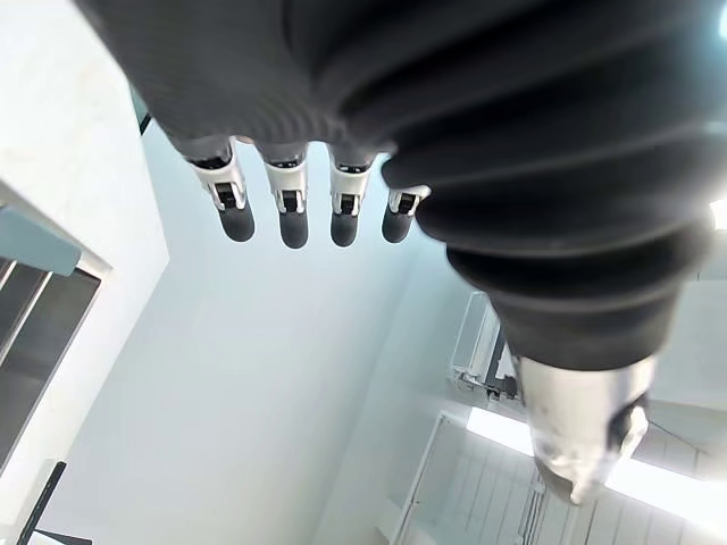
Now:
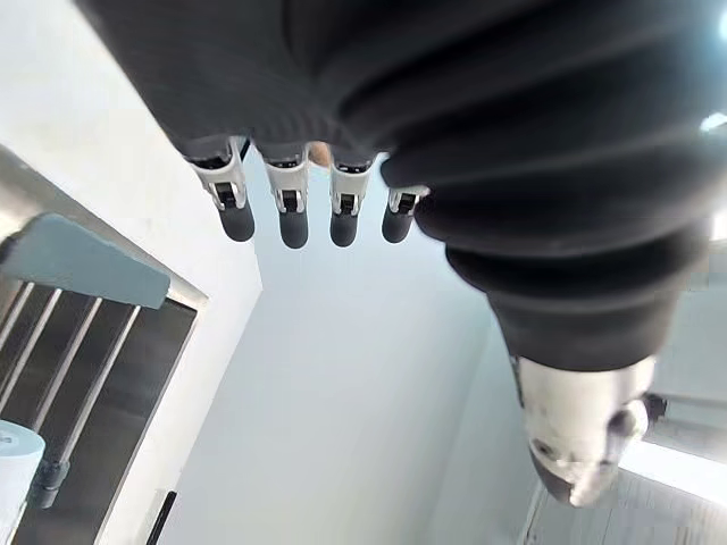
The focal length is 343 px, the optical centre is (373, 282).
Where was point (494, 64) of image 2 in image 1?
on the gripper
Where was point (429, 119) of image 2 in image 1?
on the gripper
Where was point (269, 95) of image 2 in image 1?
on the gripper
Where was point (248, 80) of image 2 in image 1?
on the gripper
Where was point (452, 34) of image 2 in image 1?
on the gripper
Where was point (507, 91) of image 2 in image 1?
on the gripper
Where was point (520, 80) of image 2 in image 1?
on the gripper
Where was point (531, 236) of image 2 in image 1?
on the gripper
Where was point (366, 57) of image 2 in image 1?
on the gripper
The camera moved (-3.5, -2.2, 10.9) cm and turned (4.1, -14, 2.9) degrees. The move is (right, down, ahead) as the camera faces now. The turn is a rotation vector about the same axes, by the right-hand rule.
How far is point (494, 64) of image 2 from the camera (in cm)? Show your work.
In image 1: it moves with the camera, so can't triangulate
Depth by eye ≈ 5.4 cm
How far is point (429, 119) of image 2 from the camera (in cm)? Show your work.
In image 1: it moves with the camera, so can't triangulate
Depth by eye ≈ 5.8 cm
